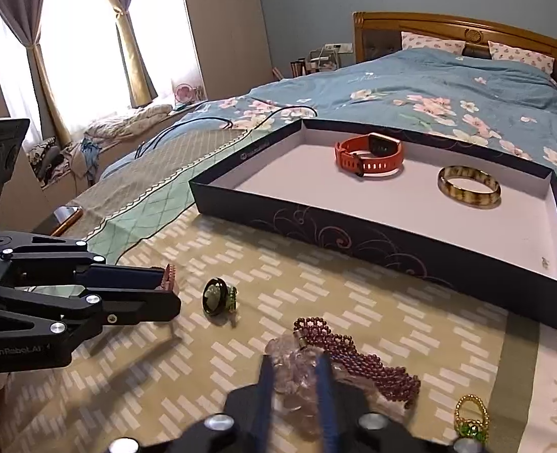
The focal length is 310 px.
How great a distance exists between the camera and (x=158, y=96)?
7.859 ft

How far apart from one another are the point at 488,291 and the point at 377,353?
0.248ft

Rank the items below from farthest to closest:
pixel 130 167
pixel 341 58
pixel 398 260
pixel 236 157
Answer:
pixel 341 58 > pixel 130 167 > pixel 236 157 > pixel 398 260

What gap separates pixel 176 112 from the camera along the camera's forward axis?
226.4cm

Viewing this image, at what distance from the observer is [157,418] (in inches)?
4.80

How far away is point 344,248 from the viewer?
0.197 m

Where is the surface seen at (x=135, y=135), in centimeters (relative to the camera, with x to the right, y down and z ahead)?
(-100.7, -68.8, 198.9)

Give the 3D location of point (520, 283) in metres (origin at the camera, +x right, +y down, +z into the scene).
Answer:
(0.128, 0.023, 0.126)

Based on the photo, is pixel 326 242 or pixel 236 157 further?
pixel 236 157

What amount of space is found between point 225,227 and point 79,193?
6.595ft

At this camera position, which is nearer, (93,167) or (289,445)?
(289,445)

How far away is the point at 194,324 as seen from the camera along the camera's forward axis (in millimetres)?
171

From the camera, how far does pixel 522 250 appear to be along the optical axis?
175mm

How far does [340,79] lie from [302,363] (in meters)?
1.262

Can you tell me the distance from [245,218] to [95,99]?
2.559 meters

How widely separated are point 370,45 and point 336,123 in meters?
2.180

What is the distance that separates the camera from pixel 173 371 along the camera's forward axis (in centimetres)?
14.5

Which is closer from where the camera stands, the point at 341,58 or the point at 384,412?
the point at 384,412

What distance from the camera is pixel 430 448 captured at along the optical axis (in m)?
0.058

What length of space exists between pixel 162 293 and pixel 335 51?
106.09 inches

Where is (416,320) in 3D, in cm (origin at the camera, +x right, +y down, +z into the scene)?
(7.3, 4.8, 14.8)

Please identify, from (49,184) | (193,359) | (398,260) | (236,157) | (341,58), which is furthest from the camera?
(341,58)

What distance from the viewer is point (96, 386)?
141mm
